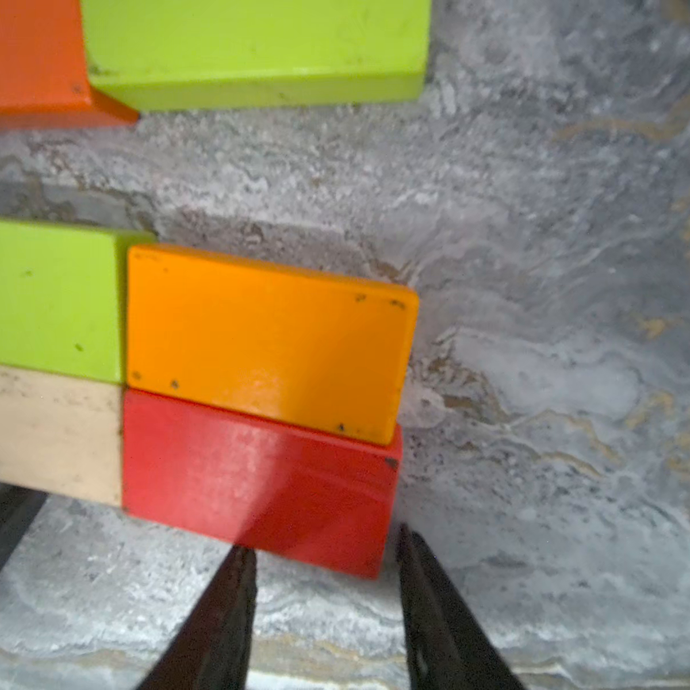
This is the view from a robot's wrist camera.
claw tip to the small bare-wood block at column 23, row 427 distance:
7.8 cm
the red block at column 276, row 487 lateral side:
left
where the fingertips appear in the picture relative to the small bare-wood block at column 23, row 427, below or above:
below
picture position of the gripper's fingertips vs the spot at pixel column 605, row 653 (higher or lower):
higher
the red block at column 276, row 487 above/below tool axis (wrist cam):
2.6 cm up
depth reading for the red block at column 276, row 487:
8.0 cm
